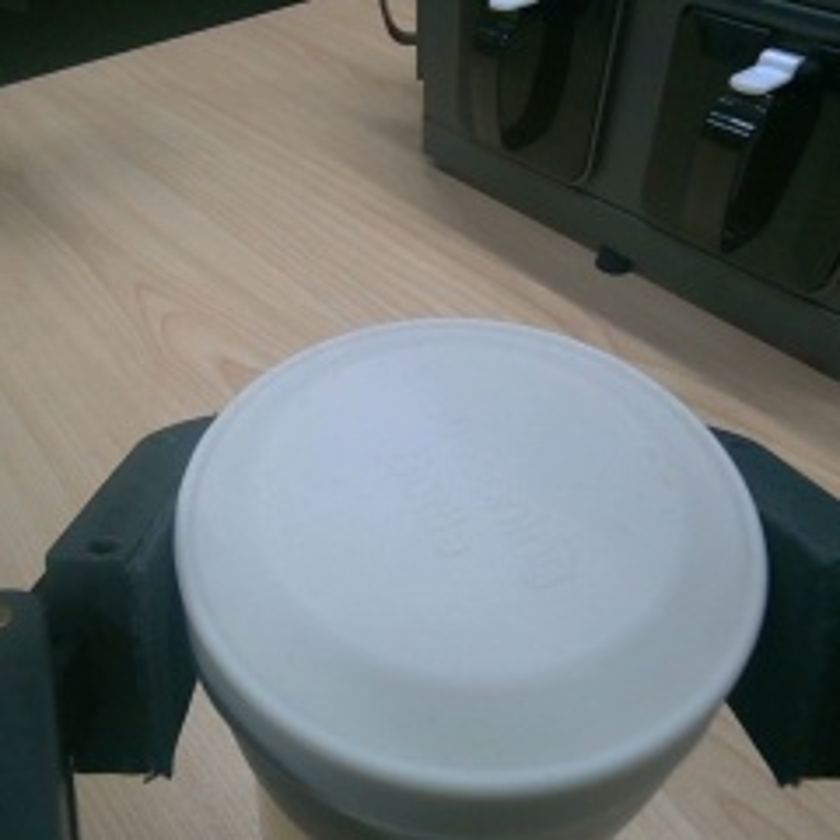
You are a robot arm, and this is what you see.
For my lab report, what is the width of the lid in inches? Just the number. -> 2
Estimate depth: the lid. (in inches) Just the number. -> 3
